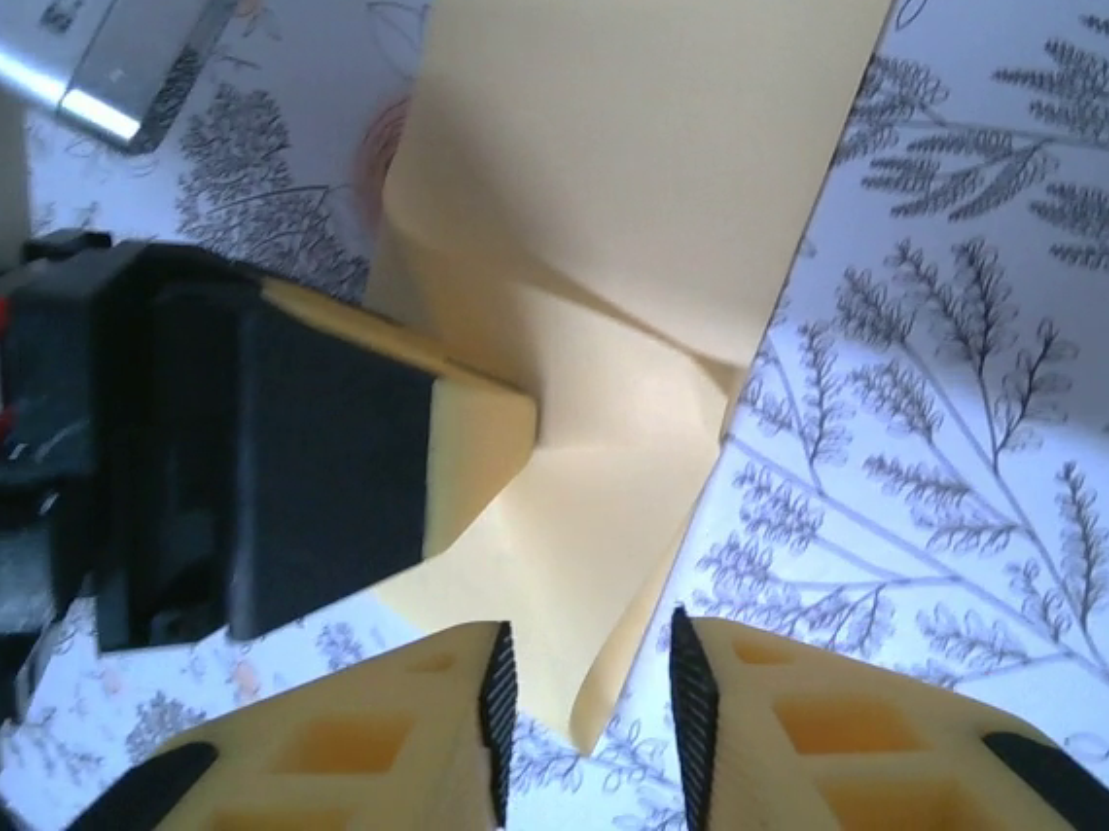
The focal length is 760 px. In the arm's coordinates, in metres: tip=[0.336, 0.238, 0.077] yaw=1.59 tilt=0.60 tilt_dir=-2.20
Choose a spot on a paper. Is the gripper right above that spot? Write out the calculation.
Paper: pixel (643, 67)
Spot straight below the gripper: (751, 512)
Gap right in the picture ≈ -0.020 m
Gap up in the picture ≈ 0.089 m
Picture right, in the arm's axes = (cos(yaw), sin(yaw)) = (cos(1.59), sin(1.59)) = (-0.019, 1.000)
Picture up, in the arm's axes = (-sin(yaw), cos(yaw)) = (-1.000, -0.019)
Move = gap right × picture right + gap up × picture up = -0.020 × (-0.019, 1.000) + 0.089 × (-1.000, -0.019) = (-0.089, -0.022) m
Goal = tip + move = (0.336, 0.238) + (-0.089, -0.022) = (0.247, 0.216) m
Length of the move = √((-0.089)² + (-0.022)²) = 0.092 m
Lined up (within 0.02 m)? 0.092 ≥ 0.02, so no
